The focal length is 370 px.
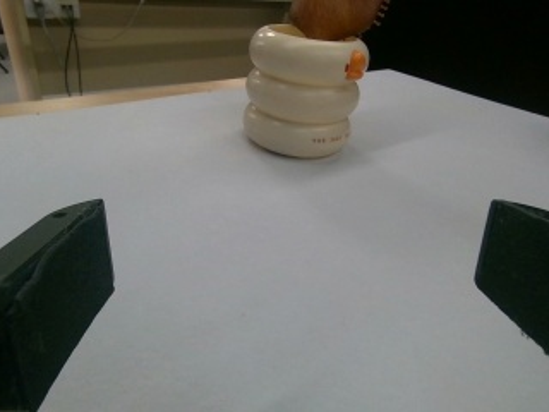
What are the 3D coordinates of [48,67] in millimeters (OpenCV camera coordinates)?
(-843, -516, 1336)

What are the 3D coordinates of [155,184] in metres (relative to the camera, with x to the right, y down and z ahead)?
(-0.091, -0.016, 0.278)

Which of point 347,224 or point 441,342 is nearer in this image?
point 441,342

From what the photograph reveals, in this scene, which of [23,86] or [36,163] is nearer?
[36,163]

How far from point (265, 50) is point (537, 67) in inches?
29.48

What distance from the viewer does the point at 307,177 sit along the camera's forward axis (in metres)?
0.32

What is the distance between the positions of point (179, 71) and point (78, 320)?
67.51 inches

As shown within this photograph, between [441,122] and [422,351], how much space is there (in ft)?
1.21

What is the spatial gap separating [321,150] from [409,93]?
12.22 inches

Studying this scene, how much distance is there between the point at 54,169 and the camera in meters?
0.28

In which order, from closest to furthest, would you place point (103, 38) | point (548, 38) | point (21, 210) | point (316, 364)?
point (316, 364) < point (21, 210) < point (548, 38) < point (103, 38)

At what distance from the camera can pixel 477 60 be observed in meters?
0.88

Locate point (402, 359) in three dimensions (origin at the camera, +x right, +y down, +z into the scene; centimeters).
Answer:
(6.0, 7.2, 17.7)

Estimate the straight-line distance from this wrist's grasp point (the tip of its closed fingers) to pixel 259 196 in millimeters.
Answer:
171

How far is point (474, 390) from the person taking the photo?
16.8 cm

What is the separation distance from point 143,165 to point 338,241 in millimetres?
169

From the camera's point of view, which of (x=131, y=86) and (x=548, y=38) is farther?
(x=131, y=86)

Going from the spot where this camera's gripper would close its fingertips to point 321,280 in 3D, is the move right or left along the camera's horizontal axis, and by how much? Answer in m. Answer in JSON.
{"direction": "right", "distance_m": 0.023}

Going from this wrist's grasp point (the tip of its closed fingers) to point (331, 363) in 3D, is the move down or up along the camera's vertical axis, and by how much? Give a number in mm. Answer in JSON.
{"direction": "down", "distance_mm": 69}

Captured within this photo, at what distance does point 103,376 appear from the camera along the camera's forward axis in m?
0.15

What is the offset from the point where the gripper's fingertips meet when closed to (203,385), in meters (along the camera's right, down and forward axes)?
(-0.033, 0.072, 0.041)

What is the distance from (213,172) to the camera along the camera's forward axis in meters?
0.30

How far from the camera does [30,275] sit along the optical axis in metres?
0.06

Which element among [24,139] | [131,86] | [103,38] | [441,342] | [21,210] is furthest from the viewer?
[131,86]

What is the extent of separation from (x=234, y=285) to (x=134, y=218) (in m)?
0.09

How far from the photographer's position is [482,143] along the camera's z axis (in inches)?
16.99

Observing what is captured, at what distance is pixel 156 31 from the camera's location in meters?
1.49
